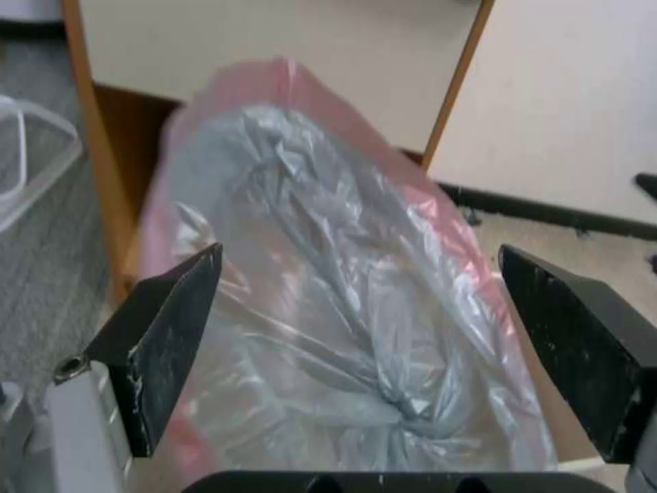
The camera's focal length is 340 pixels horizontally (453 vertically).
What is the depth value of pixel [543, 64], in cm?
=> approx. 72.8 centimetres
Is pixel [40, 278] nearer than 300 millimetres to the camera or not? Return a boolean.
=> false
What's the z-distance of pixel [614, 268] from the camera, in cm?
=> approx. 96.3 centimetres
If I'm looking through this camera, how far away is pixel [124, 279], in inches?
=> approx. 17.6 inches
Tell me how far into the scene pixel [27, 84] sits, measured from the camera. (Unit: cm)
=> approx. 70.7 centimetres
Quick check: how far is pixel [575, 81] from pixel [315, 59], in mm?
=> approx. 737 millimetres
